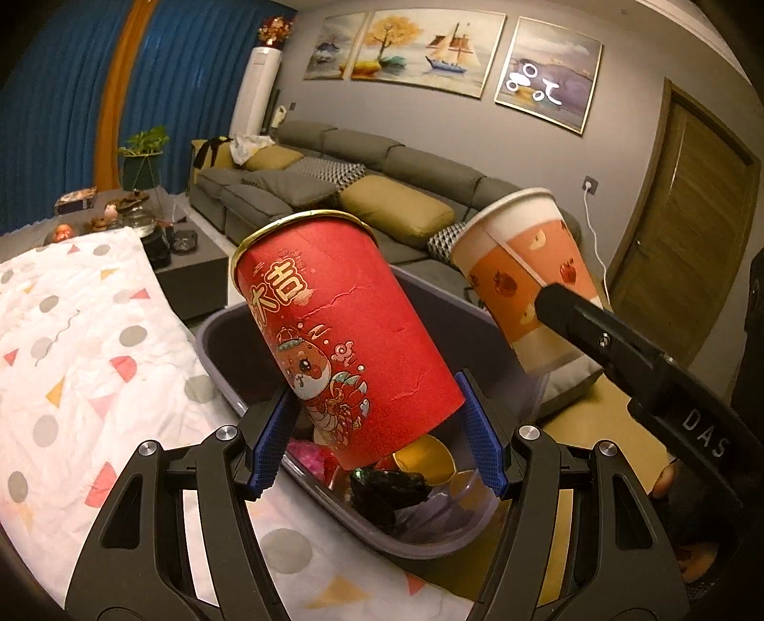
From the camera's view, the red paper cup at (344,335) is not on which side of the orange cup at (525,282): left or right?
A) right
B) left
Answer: A
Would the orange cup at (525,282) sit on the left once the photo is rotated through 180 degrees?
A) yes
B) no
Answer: A
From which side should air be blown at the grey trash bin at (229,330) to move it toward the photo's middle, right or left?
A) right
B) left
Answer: B
